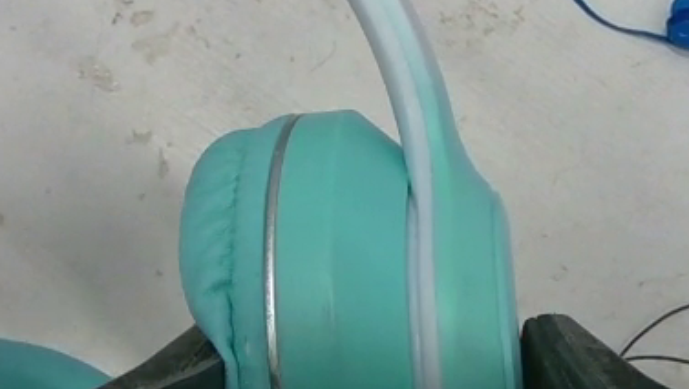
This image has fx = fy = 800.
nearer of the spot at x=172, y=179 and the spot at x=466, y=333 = the spot at x=466, y=333
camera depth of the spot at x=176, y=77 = 35.9 centimetres
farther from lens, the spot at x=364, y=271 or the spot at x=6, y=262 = the spot at x=6, y=262
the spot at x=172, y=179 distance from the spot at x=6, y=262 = 7.7 centimetres
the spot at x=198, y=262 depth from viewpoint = 12.6 centimetres
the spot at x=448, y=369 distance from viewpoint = 11.6 centimetres
